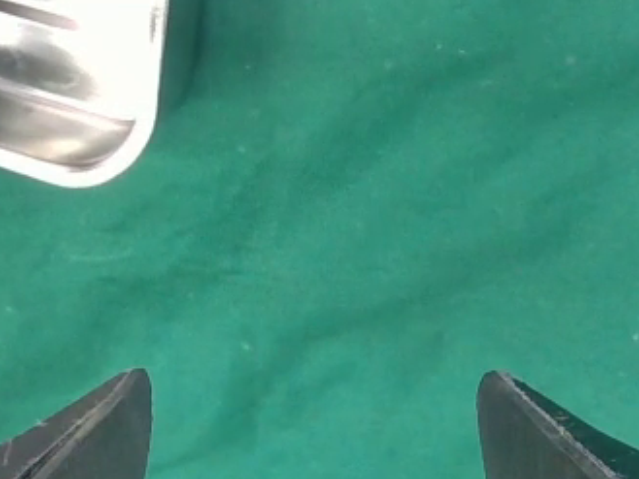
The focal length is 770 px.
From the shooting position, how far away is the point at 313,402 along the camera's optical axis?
0.941ft

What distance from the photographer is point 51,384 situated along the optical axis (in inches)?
12.33

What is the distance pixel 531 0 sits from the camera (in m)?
0.215

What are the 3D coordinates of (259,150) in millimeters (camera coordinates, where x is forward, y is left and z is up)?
(253, 20, 29)

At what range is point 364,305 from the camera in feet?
0.864

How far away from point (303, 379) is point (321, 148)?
89mm

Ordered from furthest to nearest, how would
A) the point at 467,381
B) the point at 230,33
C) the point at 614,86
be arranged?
the point at 467,381 > the point at 230,33 > the point at 614,86

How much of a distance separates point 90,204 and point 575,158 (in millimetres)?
167

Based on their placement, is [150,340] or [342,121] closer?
[342,121]

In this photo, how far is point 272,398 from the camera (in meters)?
0.289

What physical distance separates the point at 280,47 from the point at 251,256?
0.072m

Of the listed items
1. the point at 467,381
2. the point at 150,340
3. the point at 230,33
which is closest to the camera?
the point at 230,33

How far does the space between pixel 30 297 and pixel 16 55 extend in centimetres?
9.5

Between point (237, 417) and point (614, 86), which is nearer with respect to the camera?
point (614, 86)

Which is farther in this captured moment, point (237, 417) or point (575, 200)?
point (237, 417)

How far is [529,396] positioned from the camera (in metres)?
0.122

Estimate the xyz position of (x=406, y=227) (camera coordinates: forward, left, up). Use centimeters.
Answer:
(24.8, -2.8, 0.3)

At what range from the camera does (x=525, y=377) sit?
0.857 feet

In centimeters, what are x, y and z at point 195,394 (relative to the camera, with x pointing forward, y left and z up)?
(29.6, 4.9, -6.1)

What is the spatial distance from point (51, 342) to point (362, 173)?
0.490 feet

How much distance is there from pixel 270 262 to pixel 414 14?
3.72 inches

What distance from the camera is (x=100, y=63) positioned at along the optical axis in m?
0.255

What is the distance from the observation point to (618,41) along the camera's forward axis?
213 millimetres
